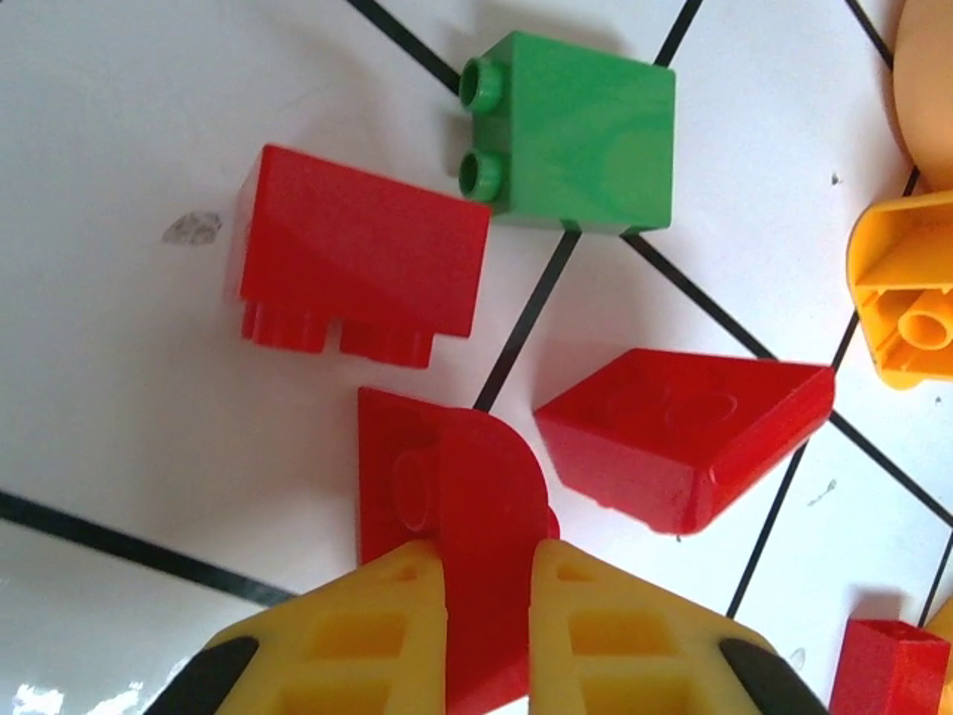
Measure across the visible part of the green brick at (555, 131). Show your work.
True size: about 4.0 cm
Opposite edges: (474, 129), (673, 136)
Apparent size = sqrt((673 - 474)^2 + (136 - 129)^2) = 199 px
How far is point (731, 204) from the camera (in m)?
0.149
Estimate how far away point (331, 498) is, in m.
0.109
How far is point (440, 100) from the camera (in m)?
0.112
